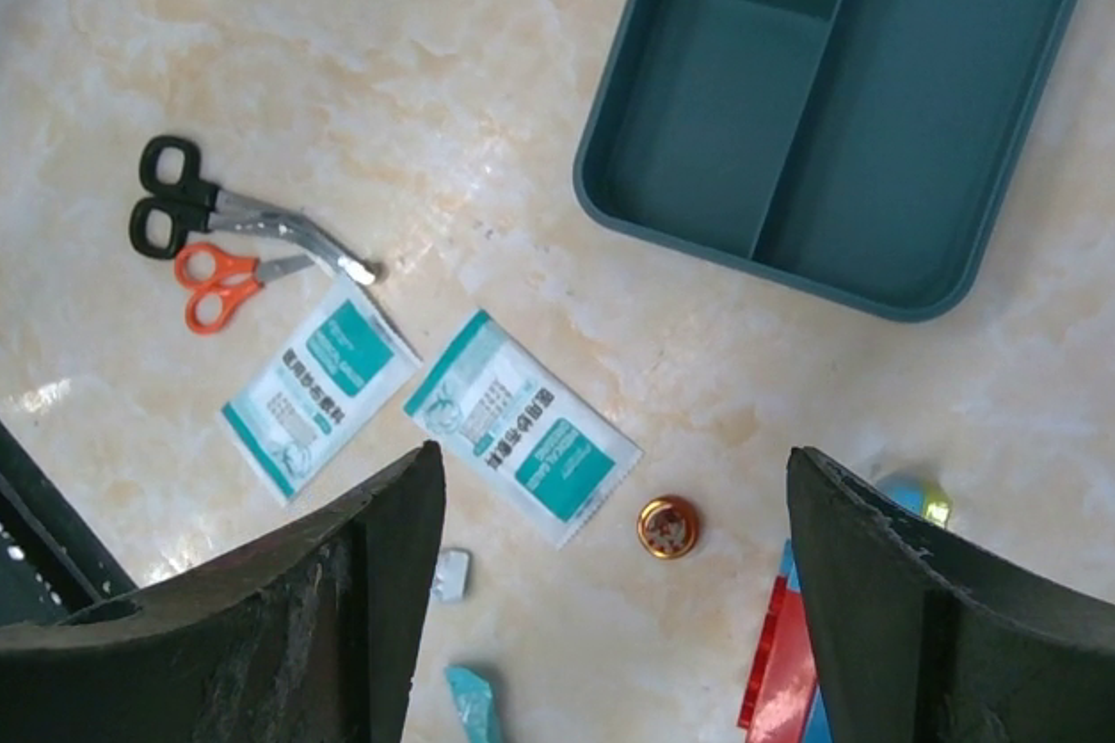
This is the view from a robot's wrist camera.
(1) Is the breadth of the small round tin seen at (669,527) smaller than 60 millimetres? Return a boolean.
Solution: true
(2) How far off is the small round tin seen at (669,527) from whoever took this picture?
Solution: around 0.321 metres
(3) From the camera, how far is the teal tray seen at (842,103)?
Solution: around 0.306 metres
